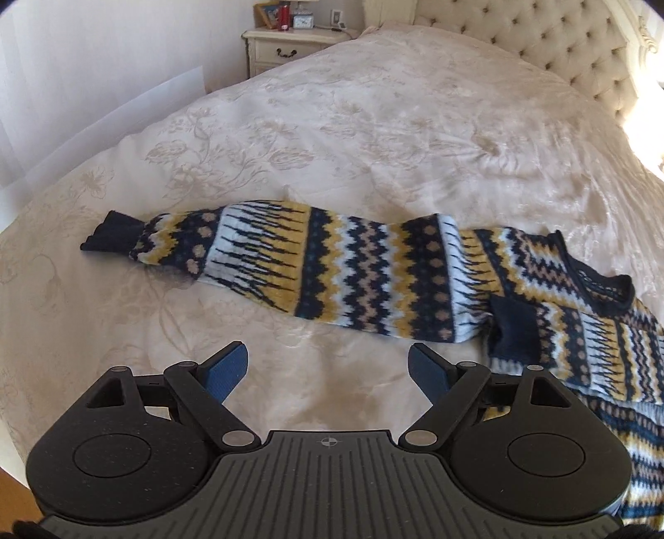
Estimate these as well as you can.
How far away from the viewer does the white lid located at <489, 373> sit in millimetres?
not in this picture
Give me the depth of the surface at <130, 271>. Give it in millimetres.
222
